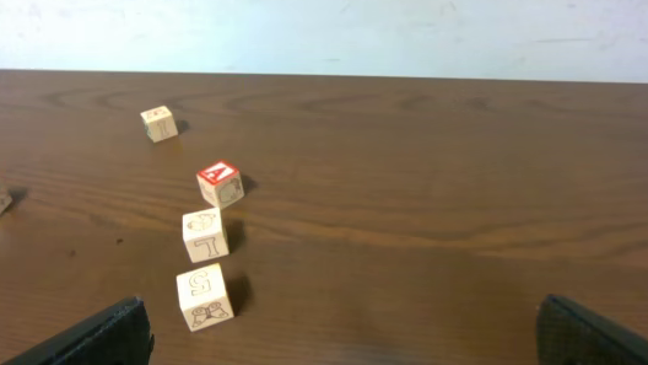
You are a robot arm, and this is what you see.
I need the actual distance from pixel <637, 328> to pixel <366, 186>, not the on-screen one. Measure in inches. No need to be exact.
9in
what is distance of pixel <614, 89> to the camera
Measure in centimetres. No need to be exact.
I'd estimate 53cm.
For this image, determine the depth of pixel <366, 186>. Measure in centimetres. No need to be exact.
I'd say 40cm.
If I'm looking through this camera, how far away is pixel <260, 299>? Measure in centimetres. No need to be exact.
30cm or so.
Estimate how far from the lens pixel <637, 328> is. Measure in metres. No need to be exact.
The depth is 0.26m.
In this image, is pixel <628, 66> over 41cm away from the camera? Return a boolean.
true
